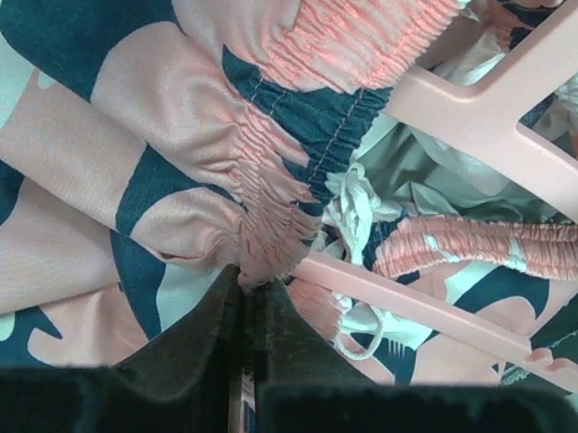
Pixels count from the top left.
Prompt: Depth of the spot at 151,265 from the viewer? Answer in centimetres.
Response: 15.1 centimetres.

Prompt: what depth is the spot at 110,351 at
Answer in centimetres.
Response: 19.7 centimetres.

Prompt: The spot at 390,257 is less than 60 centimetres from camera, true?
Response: Yes.

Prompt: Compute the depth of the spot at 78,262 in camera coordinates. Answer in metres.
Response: 0.175 metres.

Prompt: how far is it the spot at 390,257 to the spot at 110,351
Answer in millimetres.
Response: 128 millimetres.

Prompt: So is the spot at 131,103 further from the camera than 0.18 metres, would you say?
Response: No.

